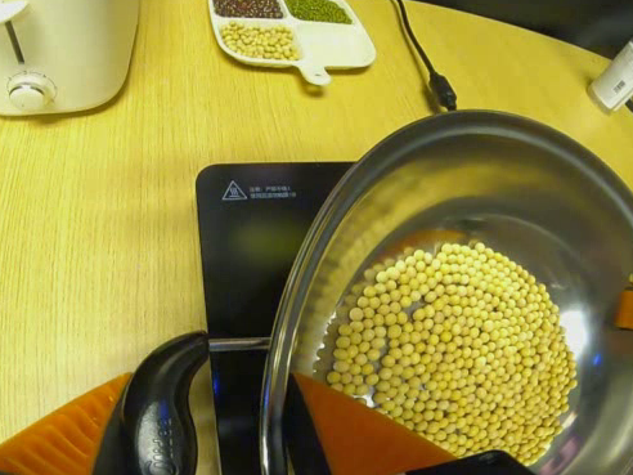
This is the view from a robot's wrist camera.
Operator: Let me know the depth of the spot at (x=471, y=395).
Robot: 20.8 cm
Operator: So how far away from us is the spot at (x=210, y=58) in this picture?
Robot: 31.7 cm
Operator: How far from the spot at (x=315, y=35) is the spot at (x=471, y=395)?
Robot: 35.5 cm
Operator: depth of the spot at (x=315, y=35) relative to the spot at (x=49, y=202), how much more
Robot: 12.3 cm
